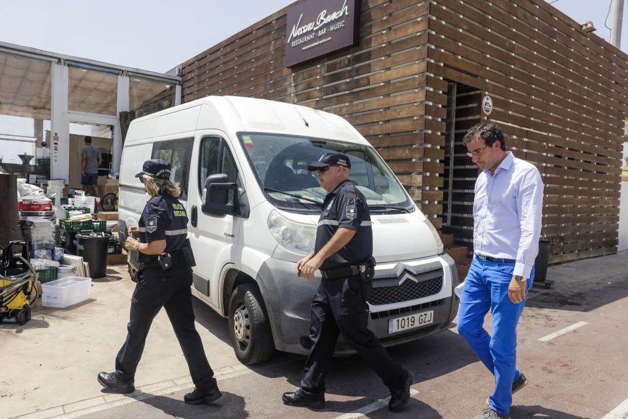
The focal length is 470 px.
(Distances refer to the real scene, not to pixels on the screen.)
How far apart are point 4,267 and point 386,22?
6456mm

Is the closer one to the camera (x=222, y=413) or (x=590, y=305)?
(x=222, y=413)

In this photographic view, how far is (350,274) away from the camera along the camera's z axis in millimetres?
3114

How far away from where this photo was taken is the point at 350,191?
315cm

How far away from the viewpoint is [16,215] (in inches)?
252

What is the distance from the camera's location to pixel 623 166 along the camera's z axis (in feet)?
49.4

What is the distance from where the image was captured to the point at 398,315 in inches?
146

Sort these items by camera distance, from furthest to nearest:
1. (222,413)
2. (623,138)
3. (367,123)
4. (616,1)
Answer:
(616,1) → (623,138) → (367,123) → (222,413)

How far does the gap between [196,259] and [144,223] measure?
1.62 meters

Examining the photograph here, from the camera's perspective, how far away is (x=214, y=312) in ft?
18.2

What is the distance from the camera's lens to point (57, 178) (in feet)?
42.7

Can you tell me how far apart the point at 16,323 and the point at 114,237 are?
364cm

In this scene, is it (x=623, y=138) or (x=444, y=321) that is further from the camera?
(x=623, y=138)

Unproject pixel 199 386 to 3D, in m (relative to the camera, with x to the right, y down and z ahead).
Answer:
(-0.82, 1.26, 3.32)

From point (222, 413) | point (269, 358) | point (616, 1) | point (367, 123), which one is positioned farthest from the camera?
point (616, 1)

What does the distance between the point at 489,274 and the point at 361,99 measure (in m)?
5.67

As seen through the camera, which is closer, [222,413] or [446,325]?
[222,413]

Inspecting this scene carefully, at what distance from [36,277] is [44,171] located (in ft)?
30.0

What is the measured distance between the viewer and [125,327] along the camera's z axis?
198 inches

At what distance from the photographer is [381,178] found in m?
4.88

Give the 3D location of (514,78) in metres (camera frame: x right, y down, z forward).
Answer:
(3.75, -2.45, 8.71)

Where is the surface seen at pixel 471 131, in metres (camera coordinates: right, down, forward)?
(1.08, -0.53, 3.20)

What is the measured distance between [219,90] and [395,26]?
20.7 feet
